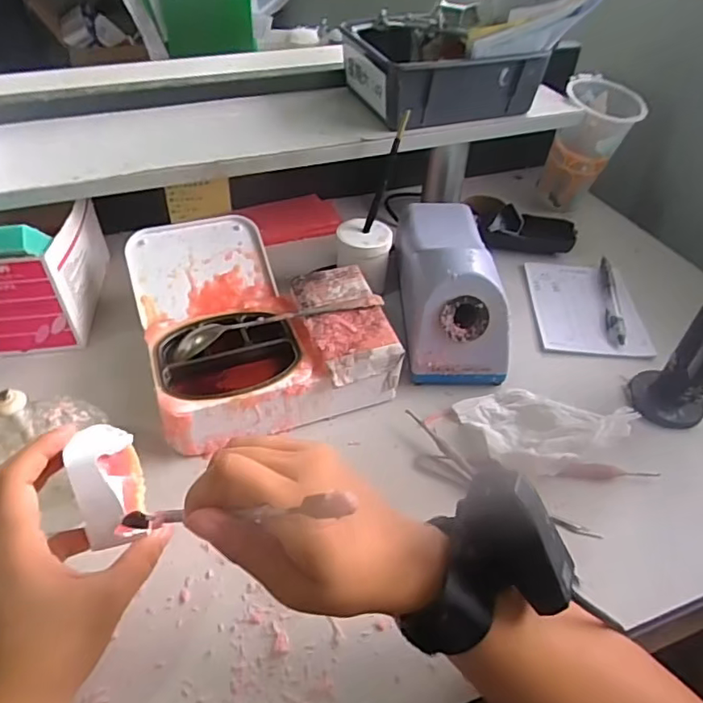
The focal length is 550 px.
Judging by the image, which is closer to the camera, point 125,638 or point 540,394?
point 125,638

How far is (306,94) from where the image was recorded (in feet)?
1.955

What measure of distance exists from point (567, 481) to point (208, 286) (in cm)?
34.7

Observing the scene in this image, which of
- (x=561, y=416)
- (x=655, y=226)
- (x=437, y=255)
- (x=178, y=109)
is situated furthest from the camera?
(x=655, y=226)

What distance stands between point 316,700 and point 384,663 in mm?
44

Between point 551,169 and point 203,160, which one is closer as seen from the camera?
point 203,160

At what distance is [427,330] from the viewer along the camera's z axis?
0.461 metres

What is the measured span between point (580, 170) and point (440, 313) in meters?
0.317

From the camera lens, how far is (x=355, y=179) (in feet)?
2.314

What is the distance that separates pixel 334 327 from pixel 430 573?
225 mm

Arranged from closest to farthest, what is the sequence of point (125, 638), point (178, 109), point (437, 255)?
1. point (125, 638)
2. point (437, 255)
3. point (178, 109)

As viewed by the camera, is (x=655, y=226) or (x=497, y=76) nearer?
(x=497, y=76)

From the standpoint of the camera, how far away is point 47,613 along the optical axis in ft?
0.878

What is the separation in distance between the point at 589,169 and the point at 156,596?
60.5cm

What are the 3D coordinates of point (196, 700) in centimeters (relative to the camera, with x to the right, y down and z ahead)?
(-8.7, 19.7, 31.1)

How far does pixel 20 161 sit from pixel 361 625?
1.563ft

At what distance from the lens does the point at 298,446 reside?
26.5cm

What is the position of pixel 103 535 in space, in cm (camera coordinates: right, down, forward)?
(-14.0, 10.4, 31.3)

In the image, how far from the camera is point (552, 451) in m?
0.405

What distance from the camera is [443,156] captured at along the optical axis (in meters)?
0.631

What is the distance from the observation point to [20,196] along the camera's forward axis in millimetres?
459

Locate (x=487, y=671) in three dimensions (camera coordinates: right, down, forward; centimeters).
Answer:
(6.8, 16.0, 27.6)

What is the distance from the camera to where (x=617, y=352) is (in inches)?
20.43
